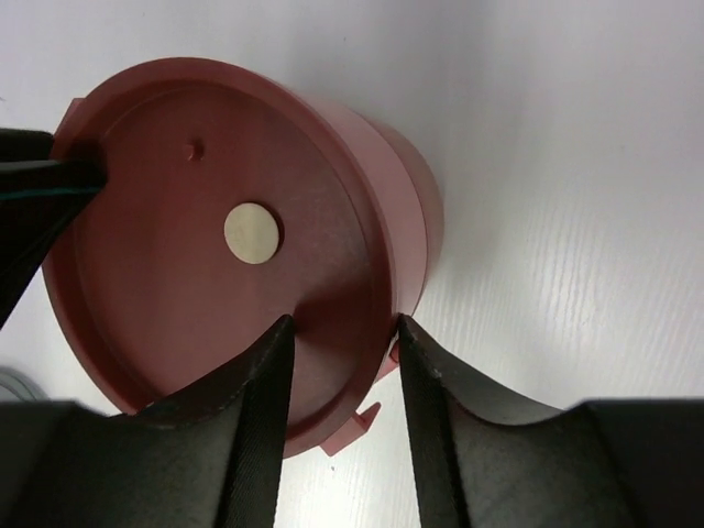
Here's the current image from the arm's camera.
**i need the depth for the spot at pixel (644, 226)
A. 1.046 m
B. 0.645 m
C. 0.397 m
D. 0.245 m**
D

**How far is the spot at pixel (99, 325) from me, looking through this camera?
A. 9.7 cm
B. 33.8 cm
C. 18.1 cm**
C

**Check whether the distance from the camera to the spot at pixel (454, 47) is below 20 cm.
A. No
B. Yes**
A

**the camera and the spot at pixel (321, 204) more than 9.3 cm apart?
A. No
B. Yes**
B

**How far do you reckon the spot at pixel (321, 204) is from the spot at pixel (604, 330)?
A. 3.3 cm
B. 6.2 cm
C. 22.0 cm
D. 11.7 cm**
C

